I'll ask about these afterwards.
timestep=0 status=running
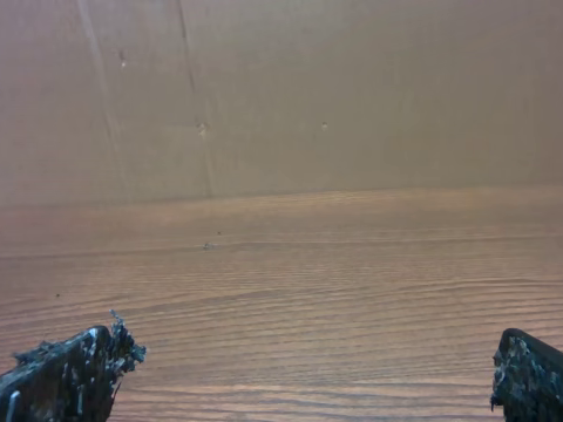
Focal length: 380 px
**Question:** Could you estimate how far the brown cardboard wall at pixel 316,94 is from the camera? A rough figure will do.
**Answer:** roughly 0.57 metres

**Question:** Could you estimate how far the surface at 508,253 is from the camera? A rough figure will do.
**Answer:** roughly 0.42 metres

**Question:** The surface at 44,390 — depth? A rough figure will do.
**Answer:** roughly 0.07 metres

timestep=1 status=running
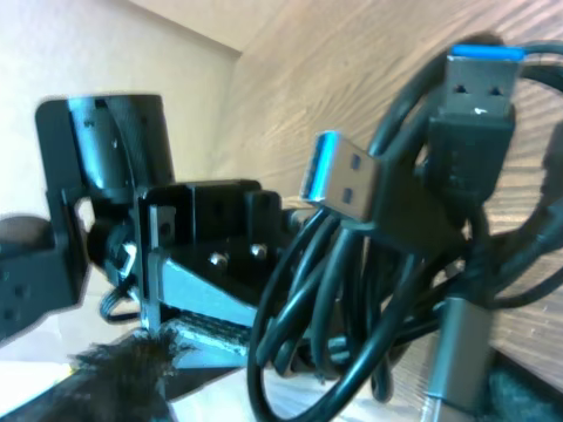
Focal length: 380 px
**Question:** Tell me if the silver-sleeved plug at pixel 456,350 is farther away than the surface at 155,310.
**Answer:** nope

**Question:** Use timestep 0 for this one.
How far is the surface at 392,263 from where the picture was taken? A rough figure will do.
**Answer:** roughly 0.43 metres

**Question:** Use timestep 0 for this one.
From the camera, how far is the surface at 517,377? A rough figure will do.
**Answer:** roughly 0.08 metres

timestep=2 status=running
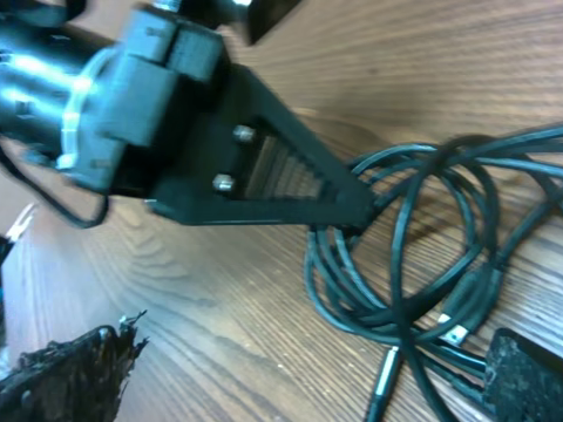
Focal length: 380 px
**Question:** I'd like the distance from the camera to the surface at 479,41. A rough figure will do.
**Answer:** roughly 0.22 metres

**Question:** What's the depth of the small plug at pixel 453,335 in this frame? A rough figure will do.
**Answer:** roughly 0.16 metres

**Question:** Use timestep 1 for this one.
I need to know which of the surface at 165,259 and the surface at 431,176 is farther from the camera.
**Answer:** the surface at 165,259

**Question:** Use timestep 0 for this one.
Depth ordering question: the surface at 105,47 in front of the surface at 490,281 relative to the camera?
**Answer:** nope

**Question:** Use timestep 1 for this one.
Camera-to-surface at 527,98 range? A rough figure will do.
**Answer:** roughly 0.22 metres

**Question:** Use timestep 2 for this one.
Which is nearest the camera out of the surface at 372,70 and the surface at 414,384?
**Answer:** the surface at 414,384

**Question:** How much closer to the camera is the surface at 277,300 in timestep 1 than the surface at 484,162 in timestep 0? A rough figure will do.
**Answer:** 0.46 metres

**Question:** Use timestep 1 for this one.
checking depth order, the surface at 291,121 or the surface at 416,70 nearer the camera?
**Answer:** the surface at 416,70

